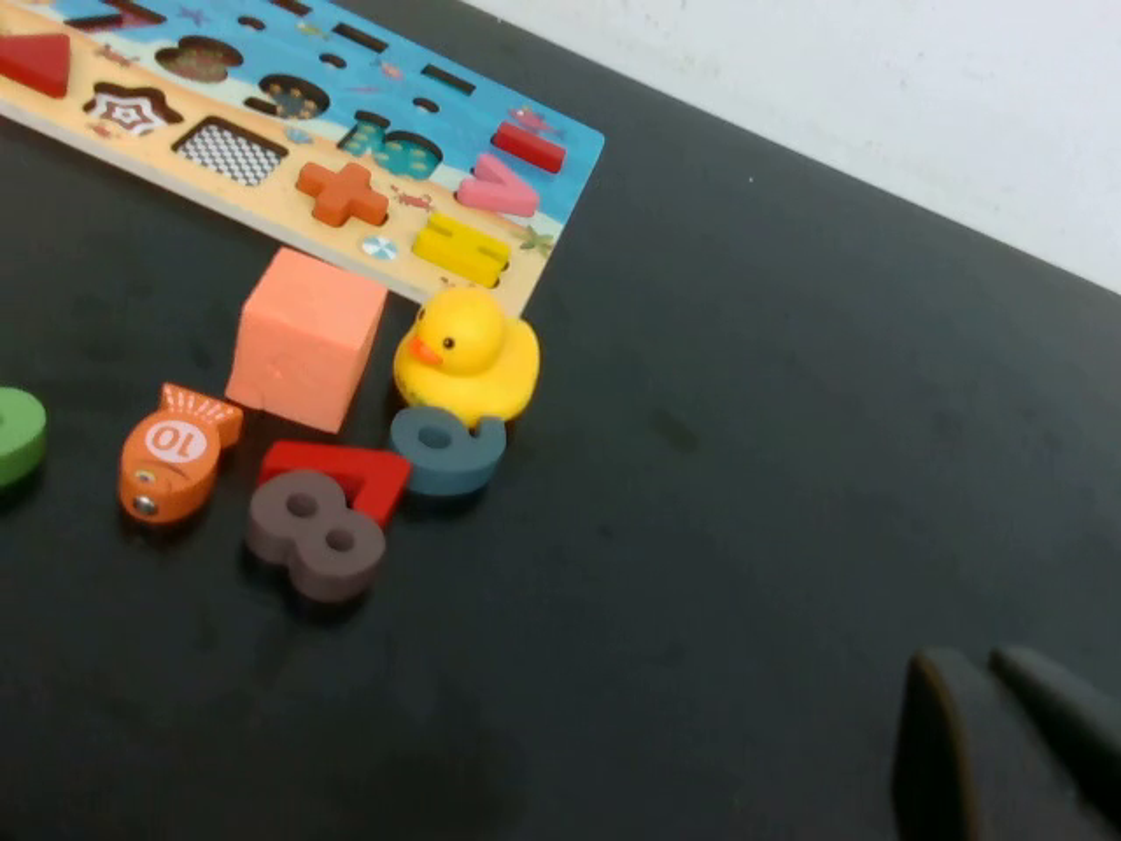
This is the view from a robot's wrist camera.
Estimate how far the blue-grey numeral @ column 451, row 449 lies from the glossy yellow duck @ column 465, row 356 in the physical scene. 30 millimeters
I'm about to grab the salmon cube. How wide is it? 38 millimeters
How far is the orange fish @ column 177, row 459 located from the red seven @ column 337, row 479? 44 millimeters
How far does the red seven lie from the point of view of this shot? 306 millimeters
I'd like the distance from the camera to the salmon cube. 310 millimeters
